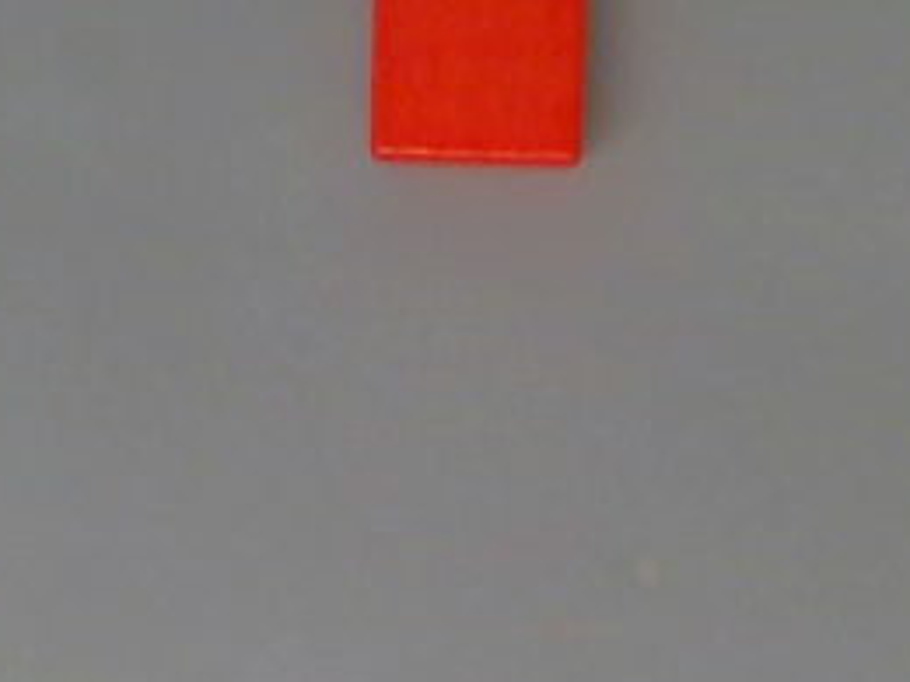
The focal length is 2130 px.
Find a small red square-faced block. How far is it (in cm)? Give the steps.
Position in the image: (481, 29)
Edges: (377, 53), (583, 58)
Span in the image = sqrt((583 - 377)**2 + (58 - 53)**2) = 206 px
Real span ~ 4.3 cm
Depth = focal length * real span / span in the image = 2130 * 4.3 / 206 = 44.5 cm
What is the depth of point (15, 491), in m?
0.468
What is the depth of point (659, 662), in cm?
46.4
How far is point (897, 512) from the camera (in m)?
0.464
